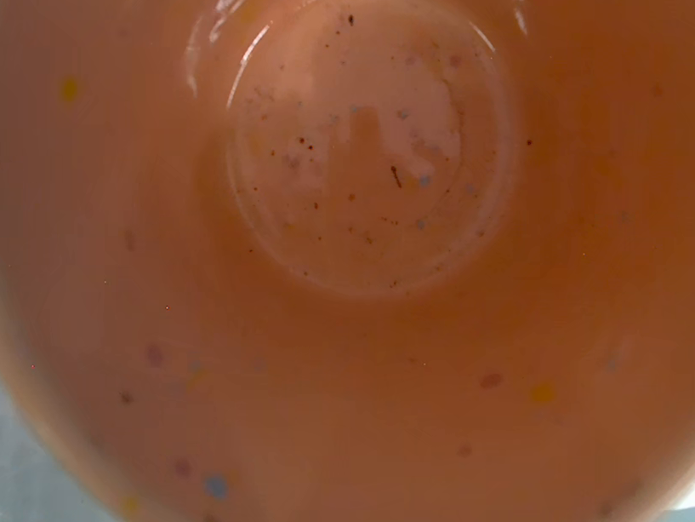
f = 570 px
### How much distance separates the camera from the peach mug at (384, 110)?
A: 58 millimetres
B: 126 millimetres
C: 27 millimetres
D: 276 millimetres
B: 126 millimetres

### If you measured straight from the peach mug at (384, 110) to point (308, 54) with a ruler, what would you get?
A: 21 millimetres
B: 38 millimetres
A: 21 millimetres

### What is the depth value of point (431, 519)?
A: 72 millimetres
B: 125 millimetres
A: 72 millimetres

### What's the depth to point (337, 106)?
A: 72 millimetres
B: 127 millimetres
B: 127 millimetres

### Where along the depth axis is point (308, 54), counting from the camera?
A: 32 millimetres
B: 124 millimetres
C: 63 millimetres
B: 124 millimetres

